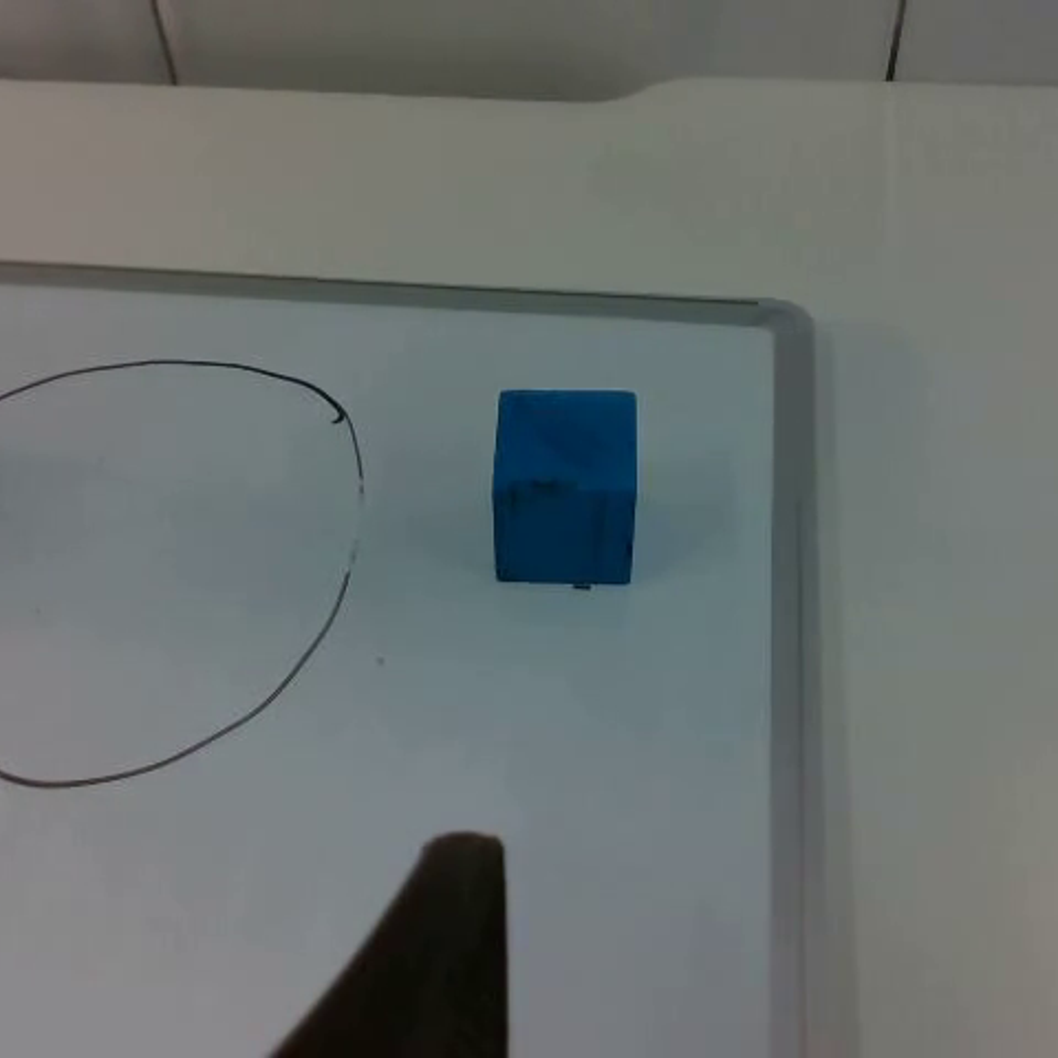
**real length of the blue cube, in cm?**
6.9cm

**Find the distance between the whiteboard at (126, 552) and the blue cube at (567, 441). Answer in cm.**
17.5cm

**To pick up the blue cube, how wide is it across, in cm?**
4.9cm

